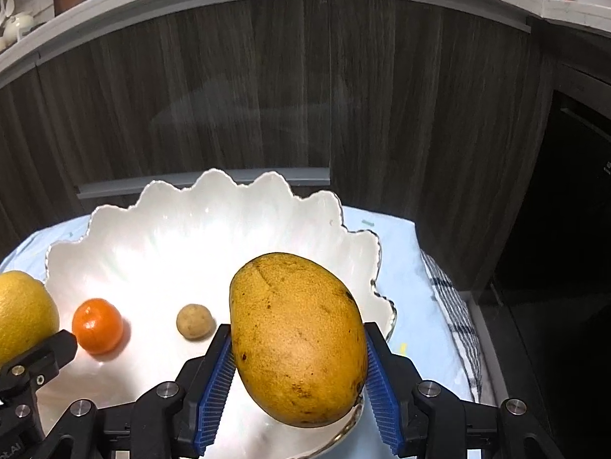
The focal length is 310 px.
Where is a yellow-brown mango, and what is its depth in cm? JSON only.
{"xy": [298, 340], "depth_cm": 9.1}
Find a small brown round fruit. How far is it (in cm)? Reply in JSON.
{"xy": [194, 321], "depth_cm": 21.2}
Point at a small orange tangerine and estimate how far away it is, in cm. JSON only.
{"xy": [97, 325], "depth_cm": 19.5}
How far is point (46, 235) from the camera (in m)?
0.343
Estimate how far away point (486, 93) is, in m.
0.409
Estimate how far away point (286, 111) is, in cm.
47.5
